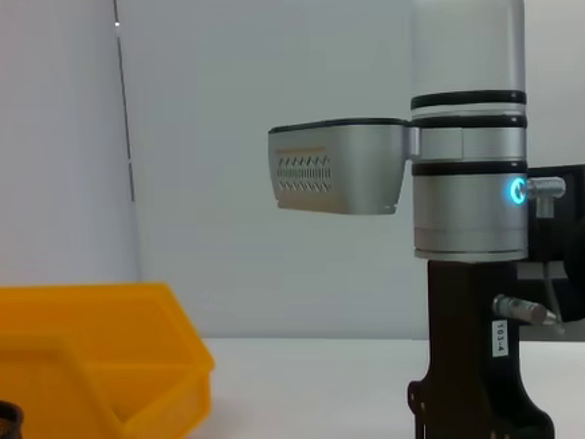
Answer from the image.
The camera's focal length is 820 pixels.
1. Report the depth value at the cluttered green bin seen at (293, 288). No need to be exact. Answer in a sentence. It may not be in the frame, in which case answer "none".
none
